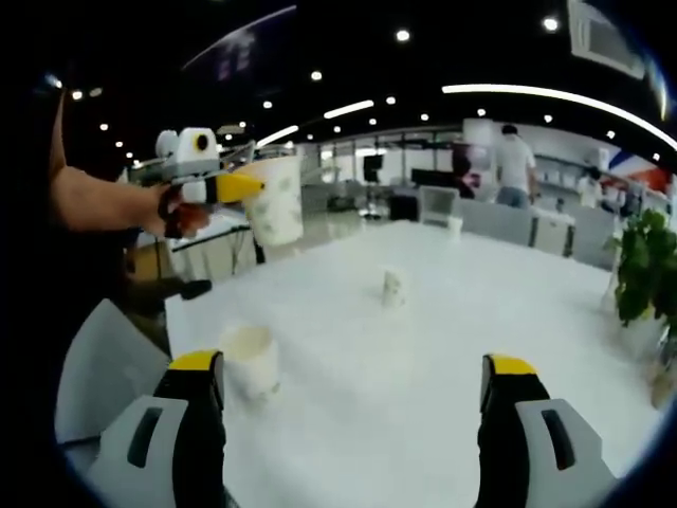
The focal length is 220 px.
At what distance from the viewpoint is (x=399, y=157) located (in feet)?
17.55

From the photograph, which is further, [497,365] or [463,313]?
[463,313]

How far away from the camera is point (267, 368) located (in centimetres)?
21.8

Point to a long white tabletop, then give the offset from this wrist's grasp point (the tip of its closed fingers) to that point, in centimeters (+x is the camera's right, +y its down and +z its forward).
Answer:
(424, 349), offset (11.4, 9.6, 20.3)

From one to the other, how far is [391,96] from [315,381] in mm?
4451

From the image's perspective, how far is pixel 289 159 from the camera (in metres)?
0.19

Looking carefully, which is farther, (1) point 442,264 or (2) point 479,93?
(2) point 479,93

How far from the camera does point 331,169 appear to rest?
5.65 m

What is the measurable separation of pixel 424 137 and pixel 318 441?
6.13m

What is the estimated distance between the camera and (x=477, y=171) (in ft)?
8.15

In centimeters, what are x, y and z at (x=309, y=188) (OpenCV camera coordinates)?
(-95.1, -166.4, 522.5)

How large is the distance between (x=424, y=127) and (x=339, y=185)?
277.9 cm

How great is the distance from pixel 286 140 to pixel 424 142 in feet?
12.46

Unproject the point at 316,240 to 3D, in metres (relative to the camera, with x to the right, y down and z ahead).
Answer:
(-0.534, -0.278, 3.748)

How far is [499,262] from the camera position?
64.4cm

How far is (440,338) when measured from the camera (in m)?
0.35

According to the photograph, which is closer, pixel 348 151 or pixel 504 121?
pixel 504 121

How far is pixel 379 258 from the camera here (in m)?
0.72
